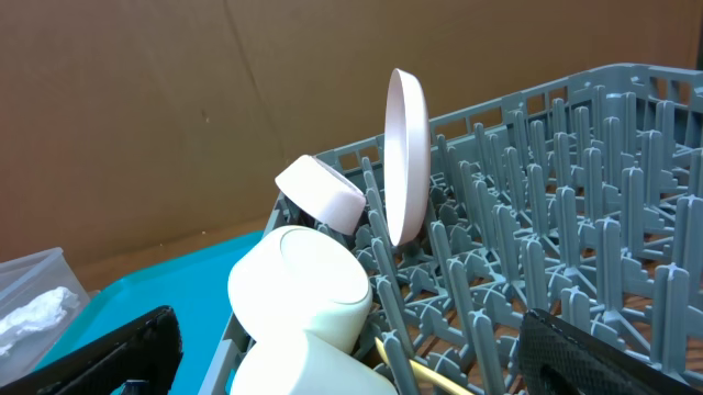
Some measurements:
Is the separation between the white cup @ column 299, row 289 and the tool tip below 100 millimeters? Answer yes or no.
No.
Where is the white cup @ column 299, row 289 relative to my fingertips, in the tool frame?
Left by 35 millimeters; down by 93 millimeters; forward by 129 millimeters.
